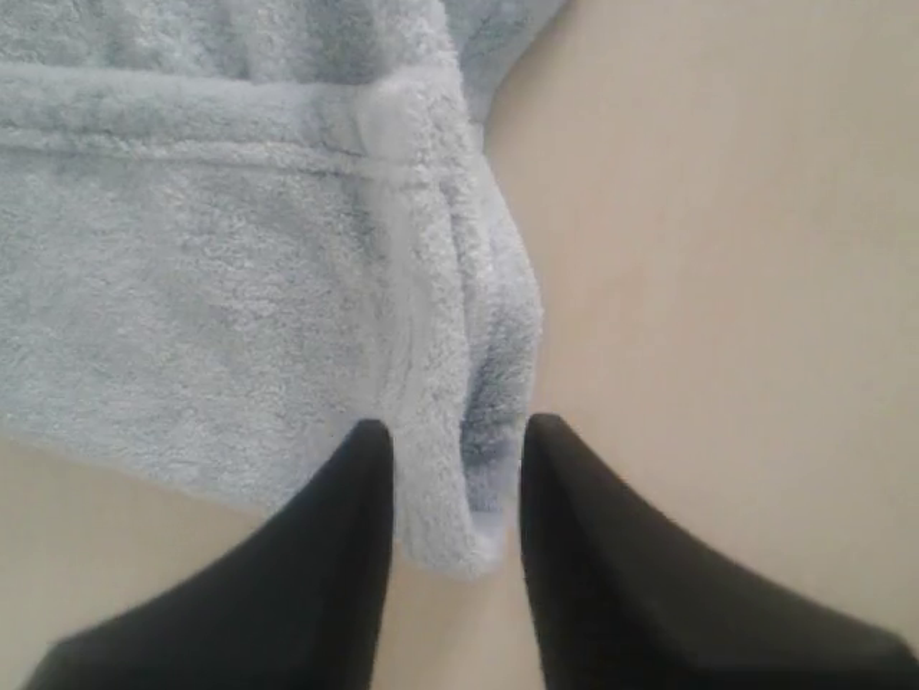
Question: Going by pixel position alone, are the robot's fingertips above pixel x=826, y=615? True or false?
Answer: True.

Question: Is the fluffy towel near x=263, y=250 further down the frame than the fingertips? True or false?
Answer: False.

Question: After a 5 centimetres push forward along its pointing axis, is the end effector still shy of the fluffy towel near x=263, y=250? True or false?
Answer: True.

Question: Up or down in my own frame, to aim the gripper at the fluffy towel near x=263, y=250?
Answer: Up.

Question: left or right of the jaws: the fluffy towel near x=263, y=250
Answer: Left.

